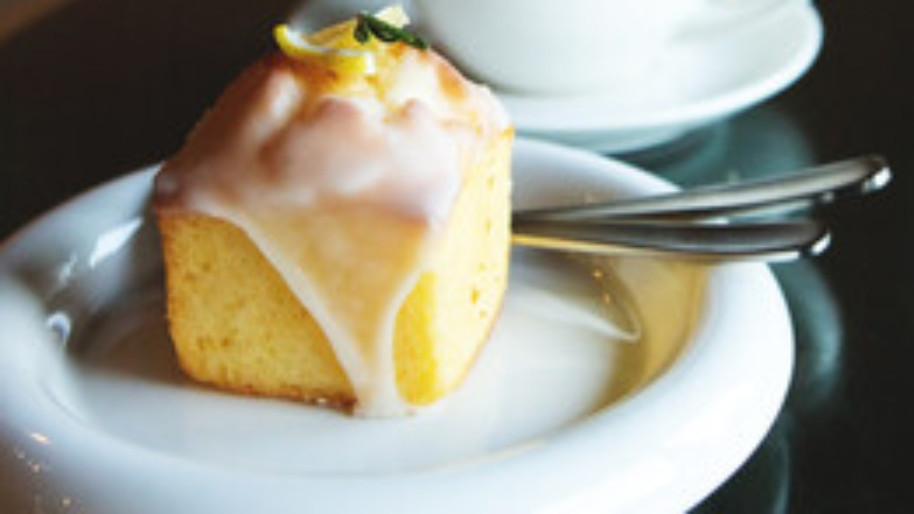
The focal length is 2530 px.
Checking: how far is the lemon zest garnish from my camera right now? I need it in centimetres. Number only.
49.4
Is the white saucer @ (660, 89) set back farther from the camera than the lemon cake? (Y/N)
Y
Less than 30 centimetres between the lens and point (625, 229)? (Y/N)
N
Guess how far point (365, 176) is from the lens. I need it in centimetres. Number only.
47.3
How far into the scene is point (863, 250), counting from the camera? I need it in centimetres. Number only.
55.1
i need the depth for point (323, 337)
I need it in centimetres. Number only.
47.6
